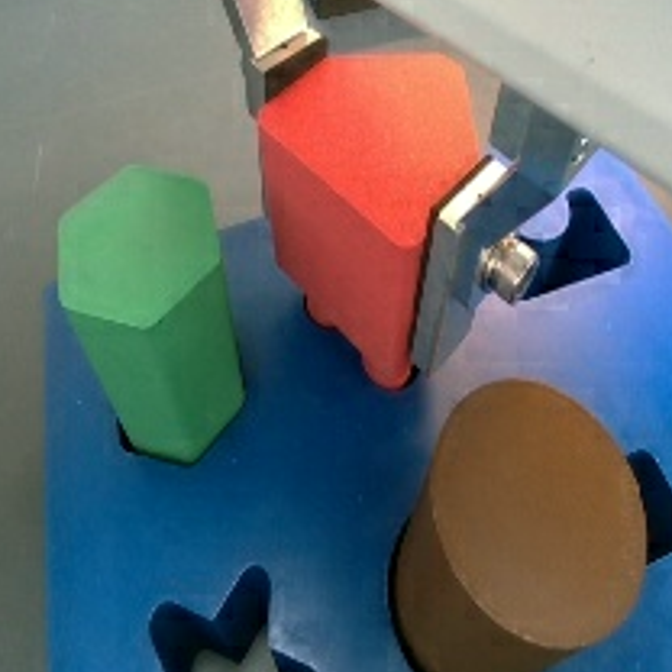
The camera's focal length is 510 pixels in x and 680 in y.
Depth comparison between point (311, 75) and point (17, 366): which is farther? Point (17, 366)
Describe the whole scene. A metal gripper is holding a red block over a blue board with shaped cut-outs, which sits on a grey surface. A green hexagonal peg and a brown rounded peg are standing at the board, and some other holes, including a star-like one near the bottom, are empty.
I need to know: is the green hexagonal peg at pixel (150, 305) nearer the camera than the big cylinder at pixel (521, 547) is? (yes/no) No
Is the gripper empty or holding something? Holding a red block
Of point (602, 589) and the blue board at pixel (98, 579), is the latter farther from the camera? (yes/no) Yes
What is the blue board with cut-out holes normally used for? It is used for fitting shaped pieces into holes of matching shape.
